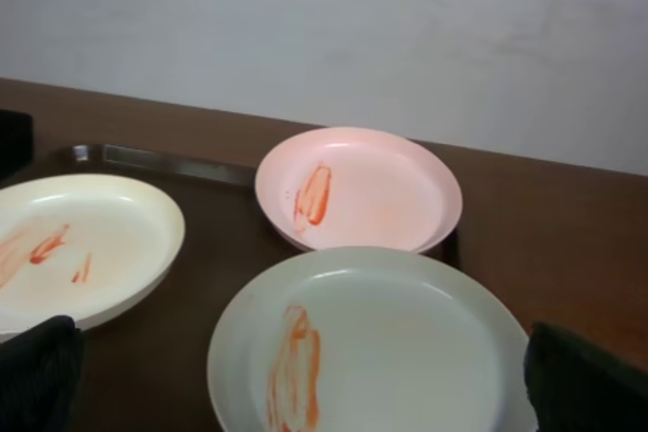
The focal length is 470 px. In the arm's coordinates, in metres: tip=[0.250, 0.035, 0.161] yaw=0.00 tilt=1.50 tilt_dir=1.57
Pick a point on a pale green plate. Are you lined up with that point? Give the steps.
Pale green plate: pixel (370, 354)
Going straight down, the gripper lands: below the picture
Error right in the picture ~ 0.056 m
Error up in the picture ~ 0.141 m
Picture right, in the arm's axes = (cos(yaw), sin(yaw)) = (cos(0.00), sin(0.00)) = (1.000, 0.000)
Picture up, in the arm's axes = (-sin(yaw), cos(yaw)) = (0.000, 1.000)
Move = error right * picture right + error up * picture up = 0.056 * (1.000, 0.000) + 0.141 * (0.000, 1.000) = (0.056, 0.141) m
Goal = tip + move = (0.250, 0.035) + (0.056, 0.141) = (0.306, 0.176) m
Distance to move = sqrt(0.056**2 + 0.141**2) = 0.152 m
Lined up (within 0.02 m)? 0.152 >= 0.02, so no
